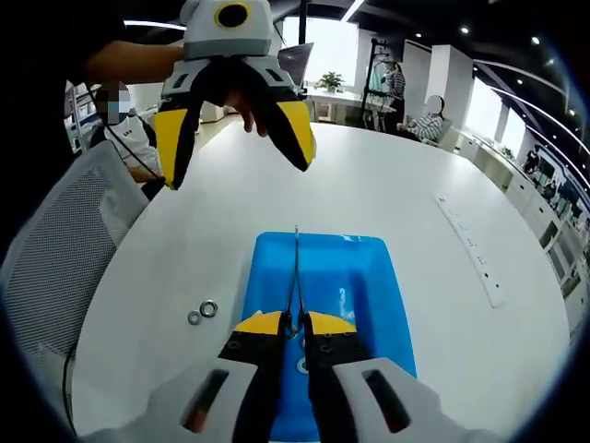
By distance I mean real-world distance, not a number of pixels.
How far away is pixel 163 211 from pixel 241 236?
0.158 metres

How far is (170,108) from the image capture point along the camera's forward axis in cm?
8.5

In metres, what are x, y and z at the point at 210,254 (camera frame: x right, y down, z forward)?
(-0.104, 0.035, 0.217)

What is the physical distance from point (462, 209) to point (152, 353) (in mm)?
580

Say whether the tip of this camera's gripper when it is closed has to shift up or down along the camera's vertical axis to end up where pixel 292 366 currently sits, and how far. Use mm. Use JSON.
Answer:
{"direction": "down", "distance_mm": 57}

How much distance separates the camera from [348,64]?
2.838 meters

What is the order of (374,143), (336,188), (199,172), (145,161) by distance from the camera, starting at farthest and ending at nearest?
1. (145,161)
2. (374,143)
3. (199,172)
4. (336,188)

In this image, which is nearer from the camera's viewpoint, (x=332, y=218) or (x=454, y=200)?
(x=332, y=218)

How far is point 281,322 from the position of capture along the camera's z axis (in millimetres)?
97

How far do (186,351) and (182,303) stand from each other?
0.053 m

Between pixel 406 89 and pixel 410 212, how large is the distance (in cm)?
435.0

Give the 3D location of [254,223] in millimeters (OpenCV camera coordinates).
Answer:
(-57, -2, 261)

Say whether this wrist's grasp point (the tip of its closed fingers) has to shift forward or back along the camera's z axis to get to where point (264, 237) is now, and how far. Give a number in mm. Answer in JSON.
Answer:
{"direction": "forward", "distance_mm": 47}

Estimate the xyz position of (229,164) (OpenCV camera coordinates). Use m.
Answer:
(-0.146, -0.130, 0.390)

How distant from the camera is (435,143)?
1534 mm

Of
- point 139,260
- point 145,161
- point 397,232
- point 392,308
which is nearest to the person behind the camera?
point 392,308

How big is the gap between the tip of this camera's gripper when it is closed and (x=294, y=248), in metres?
0.070

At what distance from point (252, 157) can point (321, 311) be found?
14.30 inches

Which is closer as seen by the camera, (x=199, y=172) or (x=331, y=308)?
(x=331, y=308)

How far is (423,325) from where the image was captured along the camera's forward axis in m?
0.158

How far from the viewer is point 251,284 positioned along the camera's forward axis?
142 mm

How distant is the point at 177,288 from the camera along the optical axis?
0.179 metres

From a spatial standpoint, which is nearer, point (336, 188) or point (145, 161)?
point (336, 188)

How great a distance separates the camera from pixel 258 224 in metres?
0.260

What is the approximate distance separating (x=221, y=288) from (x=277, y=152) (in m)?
0.351

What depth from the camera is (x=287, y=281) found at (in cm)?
19.7

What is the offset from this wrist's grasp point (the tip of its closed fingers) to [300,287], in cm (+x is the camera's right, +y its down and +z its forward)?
(-0.1, 0.2, 6.6)
